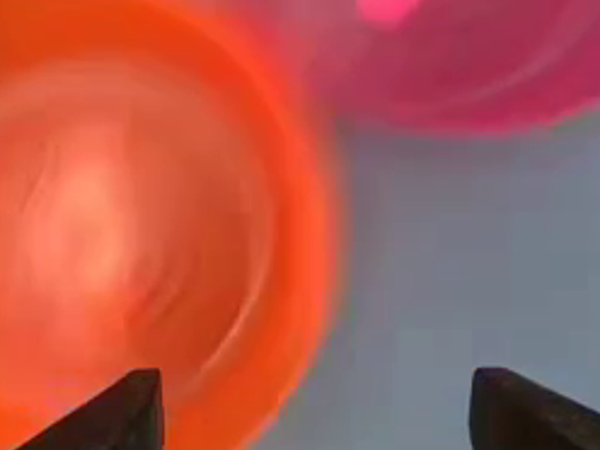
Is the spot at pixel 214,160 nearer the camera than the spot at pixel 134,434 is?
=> No
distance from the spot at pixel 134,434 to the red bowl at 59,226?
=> 12.8cm
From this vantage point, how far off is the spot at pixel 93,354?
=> 20.1cm
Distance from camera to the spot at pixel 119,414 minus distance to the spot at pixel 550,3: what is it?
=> -14.0cm
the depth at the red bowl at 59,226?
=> 20.3cm
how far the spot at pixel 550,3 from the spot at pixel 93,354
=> 15.8cm
